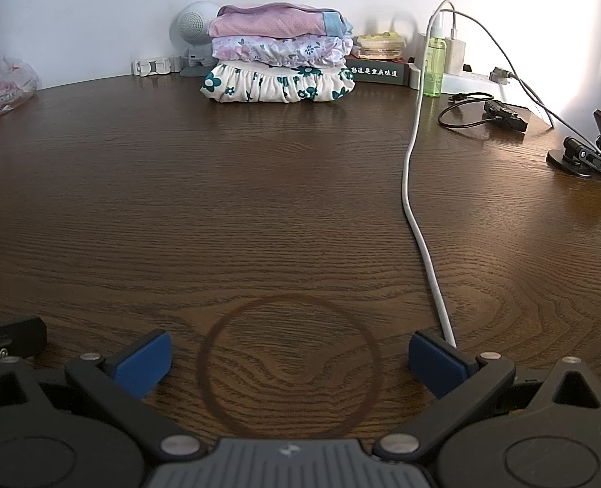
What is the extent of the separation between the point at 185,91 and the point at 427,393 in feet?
1.627

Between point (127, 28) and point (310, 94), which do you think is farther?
point (127, 28)

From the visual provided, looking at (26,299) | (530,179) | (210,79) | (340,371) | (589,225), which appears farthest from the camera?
(210,79)

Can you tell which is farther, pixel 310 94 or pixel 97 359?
pixel 310 94

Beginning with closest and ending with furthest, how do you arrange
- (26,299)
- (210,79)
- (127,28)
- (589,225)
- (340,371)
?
1. (340,371)
2. (26,299)
3. (589,225)
4. (210,79)
5. (127,28)

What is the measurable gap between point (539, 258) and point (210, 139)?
0.974ft

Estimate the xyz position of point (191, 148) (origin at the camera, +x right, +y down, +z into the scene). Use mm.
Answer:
(-99, -87, 324)

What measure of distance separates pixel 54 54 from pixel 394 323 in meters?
0.852

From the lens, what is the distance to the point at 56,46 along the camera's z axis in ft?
1.958

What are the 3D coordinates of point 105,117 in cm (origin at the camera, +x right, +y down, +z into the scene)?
(-25.2, -16.4, 41.7)

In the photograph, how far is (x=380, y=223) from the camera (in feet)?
0.775

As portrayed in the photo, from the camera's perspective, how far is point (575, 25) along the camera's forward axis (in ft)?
1.560

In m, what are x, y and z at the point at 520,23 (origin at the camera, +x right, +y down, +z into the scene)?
(0.401, -0.402, 0.508)

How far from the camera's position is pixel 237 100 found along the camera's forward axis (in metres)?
0.415

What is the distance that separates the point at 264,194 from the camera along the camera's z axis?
0.855 ft

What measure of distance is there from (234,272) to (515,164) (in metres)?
0.300

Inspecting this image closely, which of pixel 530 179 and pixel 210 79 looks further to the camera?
pixel 210 79

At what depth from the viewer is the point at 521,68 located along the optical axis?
56.0 cm

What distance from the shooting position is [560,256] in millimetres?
215

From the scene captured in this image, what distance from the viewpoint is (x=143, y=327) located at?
6.50 inches

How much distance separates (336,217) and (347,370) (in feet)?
0.372

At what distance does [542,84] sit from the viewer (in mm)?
567

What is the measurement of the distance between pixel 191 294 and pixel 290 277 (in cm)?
5.2
